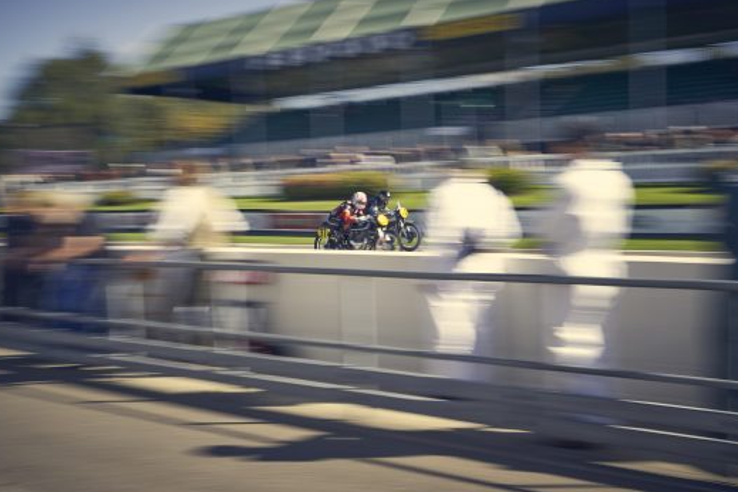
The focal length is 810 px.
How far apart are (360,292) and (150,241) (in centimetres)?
248

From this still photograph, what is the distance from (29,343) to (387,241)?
29.5 ft

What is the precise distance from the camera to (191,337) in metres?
6.39

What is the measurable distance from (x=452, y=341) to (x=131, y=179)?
30.8 metres

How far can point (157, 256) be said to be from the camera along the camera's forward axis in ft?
22.0

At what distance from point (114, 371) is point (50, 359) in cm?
80

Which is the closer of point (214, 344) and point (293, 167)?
point (214, 344)

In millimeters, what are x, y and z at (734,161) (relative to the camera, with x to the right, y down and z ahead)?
(1982, -459, 4388)

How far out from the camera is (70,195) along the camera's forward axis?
7.80m

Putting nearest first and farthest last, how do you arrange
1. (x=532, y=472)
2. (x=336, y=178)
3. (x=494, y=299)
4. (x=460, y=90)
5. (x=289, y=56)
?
(x=532, y=472) → (x=494, y=299) → (x=336, y=178) → (x=289, y=56) → (x=460, y=90)

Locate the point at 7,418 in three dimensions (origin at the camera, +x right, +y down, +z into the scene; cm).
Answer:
(-244, 117, 543)

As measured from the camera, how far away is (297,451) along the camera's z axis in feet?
15.3

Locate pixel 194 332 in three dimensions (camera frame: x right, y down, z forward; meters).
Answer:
(-1.37, 0.67, 6.31)

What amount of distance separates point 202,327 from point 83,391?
3.33ft

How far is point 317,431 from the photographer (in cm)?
504

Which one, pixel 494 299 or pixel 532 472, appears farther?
pixel 494 299

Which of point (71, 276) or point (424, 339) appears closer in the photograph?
point (424, 339)

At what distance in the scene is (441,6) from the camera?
30.4m

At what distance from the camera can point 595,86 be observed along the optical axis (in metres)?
47.3

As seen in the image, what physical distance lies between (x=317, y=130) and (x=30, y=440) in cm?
4703

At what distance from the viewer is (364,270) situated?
17.5ft

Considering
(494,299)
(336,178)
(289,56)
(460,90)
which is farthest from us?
(460,90)

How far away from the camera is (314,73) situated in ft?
134
